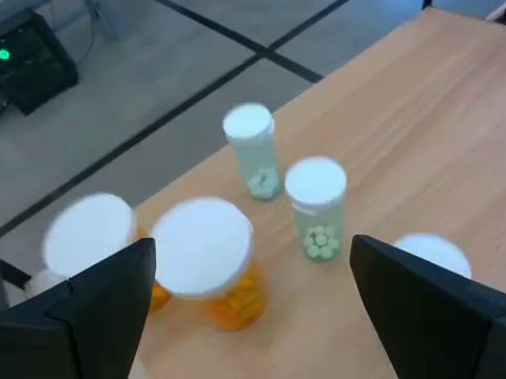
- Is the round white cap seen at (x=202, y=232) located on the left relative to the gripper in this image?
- Yes
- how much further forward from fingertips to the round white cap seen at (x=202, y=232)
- Approximately 0.033 m
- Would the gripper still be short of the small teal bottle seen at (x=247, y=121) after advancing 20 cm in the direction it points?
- No
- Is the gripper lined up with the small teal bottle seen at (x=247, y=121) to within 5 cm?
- Yes
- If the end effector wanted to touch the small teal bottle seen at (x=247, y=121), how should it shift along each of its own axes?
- 0.003 m right; 0.029 m up; 0.090 m forward
